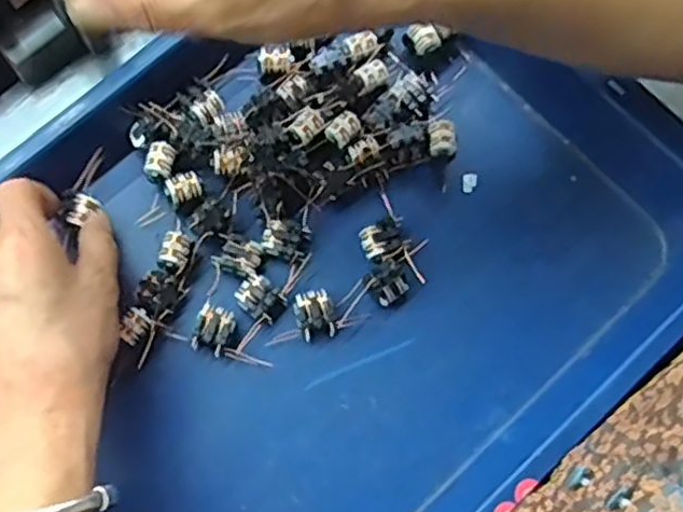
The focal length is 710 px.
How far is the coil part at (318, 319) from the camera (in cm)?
37.3
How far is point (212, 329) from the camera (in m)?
0.364
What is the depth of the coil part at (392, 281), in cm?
37.3
